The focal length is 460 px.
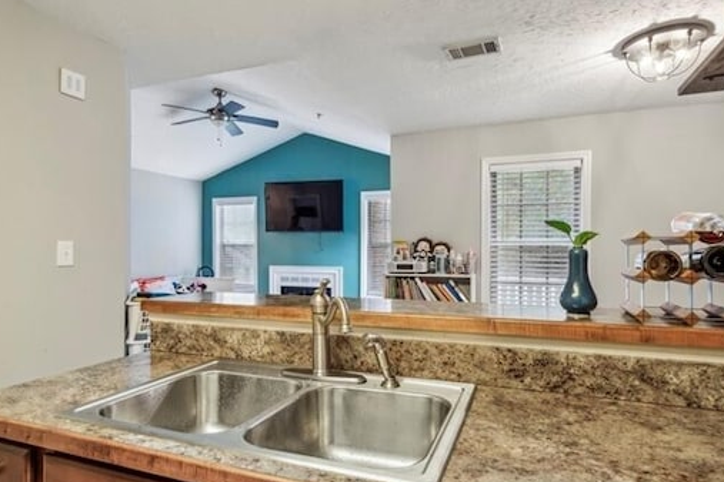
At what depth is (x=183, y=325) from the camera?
153cm

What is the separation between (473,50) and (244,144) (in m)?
4.76

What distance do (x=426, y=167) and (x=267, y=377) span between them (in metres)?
3.54

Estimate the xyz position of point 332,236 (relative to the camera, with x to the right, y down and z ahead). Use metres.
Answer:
(-0.44, -0.06, 6.76)

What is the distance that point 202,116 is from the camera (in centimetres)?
534

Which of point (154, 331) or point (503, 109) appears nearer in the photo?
point (154, 331)

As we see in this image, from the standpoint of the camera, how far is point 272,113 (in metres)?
5.82

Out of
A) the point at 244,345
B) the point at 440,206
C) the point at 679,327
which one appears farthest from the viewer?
the point at 440,206

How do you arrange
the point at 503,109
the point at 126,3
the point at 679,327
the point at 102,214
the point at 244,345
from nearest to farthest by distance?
the point at 679,327 < the point at 244,345 < the point at 126,3 < the point at 102,214 < the point at 503,109

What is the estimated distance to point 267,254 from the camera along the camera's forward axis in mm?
7203

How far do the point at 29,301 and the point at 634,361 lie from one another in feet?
7.60

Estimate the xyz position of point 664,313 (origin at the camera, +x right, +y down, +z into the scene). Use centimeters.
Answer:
(77, 18, 118)

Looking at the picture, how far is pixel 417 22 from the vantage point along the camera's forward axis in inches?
89.5

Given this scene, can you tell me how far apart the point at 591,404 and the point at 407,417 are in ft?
1.38

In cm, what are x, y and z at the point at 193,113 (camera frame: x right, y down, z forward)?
(-194, -146, 536)

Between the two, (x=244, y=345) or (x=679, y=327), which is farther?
(x=244, y=345)

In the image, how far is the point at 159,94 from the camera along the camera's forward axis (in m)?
4.81

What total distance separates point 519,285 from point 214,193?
17.2 ft

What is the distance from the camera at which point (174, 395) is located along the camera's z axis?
125 cm

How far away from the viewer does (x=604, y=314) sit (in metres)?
1.24

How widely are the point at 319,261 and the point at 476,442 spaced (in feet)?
19.9

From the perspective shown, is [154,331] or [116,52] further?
[116,52]

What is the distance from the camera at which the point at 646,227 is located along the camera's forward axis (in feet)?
12.3
